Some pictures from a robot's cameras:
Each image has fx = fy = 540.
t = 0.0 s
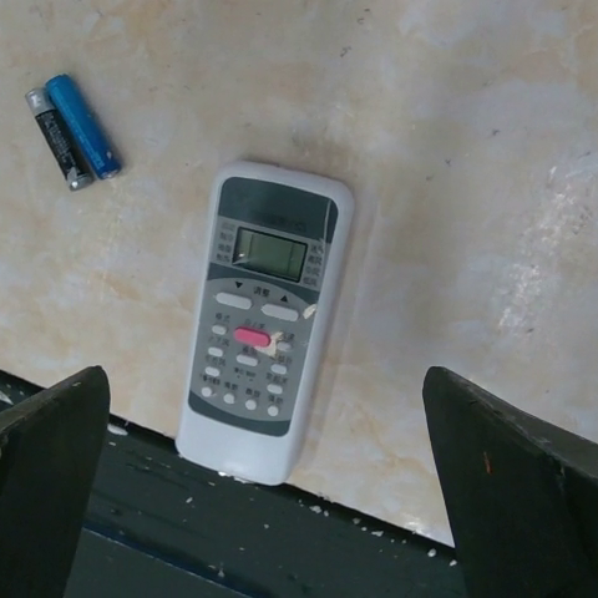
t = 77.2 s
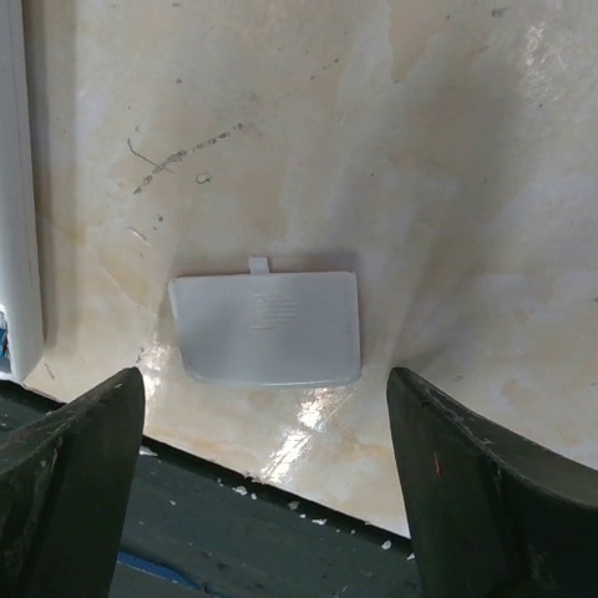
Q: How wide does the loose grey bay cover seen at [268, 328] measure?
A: Approx. 5.1 cm.
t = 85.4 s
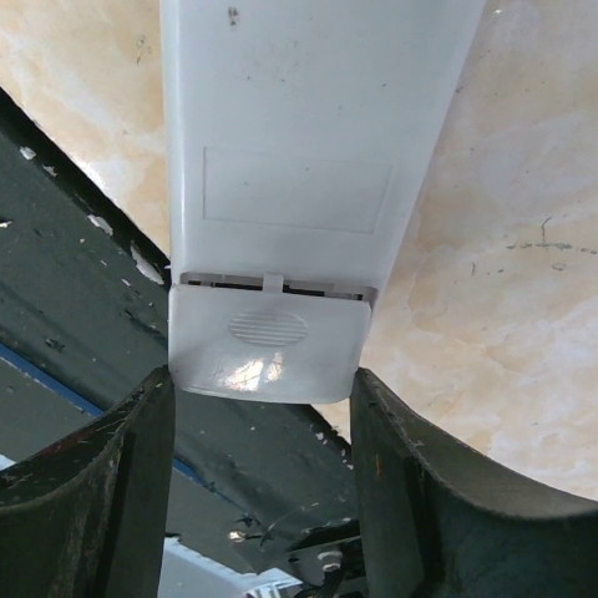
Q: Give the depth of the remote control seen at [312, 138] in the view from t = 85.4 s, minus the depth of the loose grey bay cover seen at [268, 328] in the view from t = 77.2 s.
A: -4.6 cm.
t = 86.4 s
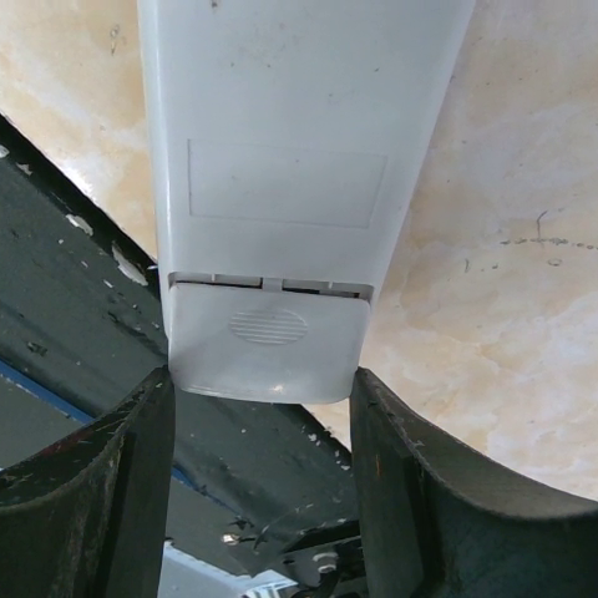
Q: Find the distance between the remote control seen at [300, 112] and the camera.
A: Approx. 9.5 cm.
